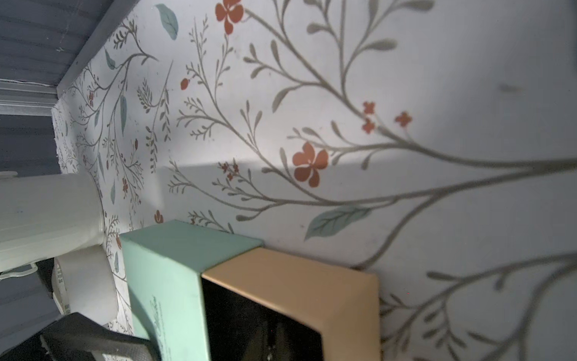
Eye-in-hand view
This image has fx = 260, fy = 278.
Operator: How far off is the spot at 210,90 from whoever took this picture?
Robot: Estimated at 13.1 centimeters.
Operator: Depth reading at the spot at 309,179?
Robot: I'd say 9.8 centimeters.
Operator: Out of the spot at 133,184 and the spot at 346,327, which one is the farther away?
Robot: The more distant is the spot at 133,184.
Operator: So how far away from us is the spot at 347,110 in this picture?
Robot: I'd say 8.5 centimeters.
